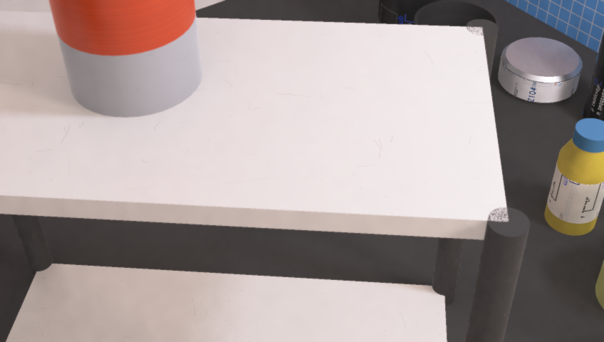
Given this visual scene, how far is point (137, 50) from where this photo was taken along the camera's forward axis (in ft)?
1.400

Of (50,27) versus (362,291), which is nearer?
(50,27)

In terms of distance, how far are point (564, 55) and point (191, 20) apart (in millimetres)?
560

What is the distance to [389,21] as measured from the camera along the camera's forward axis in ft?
3.011

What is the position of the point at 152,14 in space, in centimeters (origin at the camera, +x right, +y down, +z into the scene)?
(-7.6, -7.9, 41.8)

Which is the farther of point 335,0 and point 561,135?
point 335,0

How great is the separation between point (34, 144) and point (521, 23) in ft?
2.362

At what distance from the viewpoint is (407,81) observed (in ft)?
1.556

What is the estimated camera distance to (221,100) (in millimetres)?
463

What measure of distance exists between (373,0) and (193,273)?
50.5cm

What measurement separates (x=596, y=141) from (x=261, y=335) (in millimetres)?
314

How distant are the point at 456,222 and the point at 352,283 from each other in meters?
0.300

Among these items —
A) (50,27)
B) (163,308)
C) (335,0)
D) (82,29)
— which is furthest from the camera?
(335,0)

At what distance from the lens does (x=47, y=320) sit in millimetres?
658

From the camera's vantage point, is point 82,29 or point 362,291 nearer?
point 82,29

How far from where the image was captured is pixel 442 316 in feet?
2.148

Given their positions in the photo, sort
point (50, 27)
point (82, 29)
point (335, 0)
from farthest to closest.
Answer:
point (335, 0)
point (50, 27)
point (82, 29)

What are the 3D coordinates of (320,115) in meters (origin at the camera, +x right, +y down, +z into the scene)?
(0.010, -0.031, 0.452)

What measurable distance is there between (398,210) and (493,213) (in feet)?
0.148

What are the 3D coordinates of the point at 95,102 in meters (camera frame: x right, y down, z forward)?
(-0.113, -0.037, 0.451)

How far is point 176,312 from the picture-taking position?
0.662 meters

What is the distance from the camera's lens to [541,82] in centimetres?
86.1

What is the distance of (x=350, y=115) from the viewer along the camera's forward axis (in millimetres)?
451
